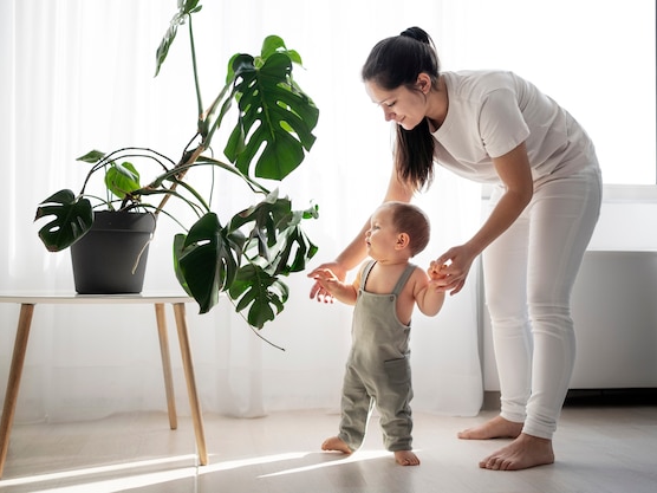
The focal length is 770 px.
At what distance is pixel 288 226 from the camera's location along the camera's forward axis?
1.70 metres

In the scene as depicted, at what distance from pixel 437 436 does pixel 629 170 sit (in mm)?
1610

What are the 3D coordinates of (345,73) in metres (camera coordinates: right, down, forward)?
(0.06, -0.57, 2.54)

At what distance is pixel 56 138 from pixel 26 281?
17.7 inches

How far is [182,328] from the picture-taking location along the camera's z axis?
1.77m

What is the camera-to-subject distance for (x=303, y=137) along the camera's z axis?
1.83 meters

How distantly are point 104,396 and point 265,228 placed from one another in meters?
1.09

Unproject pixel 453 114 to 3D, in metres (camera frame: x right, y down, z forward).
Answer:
(0.29, -0.31, 1.81)

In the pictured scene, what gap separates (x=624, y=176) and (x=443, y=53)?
1073 millimetres

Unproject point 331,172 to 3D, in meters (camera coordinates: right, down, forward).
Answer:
(0.01, -0.25, 2.54)

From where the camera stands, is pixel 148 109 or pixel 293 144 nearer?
pixel 293 144

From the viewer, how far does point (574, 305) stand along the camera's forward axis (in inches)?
105

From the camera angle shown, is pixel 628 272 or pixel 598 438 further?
pixel 628 272

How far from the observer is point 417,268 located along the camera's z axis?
1856 millimetres

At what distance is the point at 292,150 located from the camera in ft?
6.00

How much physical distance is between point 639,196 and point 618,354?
29.0 inches

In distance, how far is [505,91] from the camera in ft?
5.71

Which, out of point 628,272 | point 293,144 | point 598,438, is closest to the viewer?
point 293,144

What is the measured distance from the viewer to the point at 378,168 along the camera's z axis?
2.55 m

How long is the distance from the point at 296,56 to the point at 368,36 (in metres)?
0.70

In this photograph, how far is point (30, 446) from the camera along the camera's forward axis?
202 cm

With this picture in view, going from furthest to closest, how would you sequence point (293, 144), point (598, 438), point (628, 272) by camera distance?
point (628, 272) → point (598, 438) → point (293, 144)

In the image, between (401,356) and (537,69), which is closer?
(401,356)
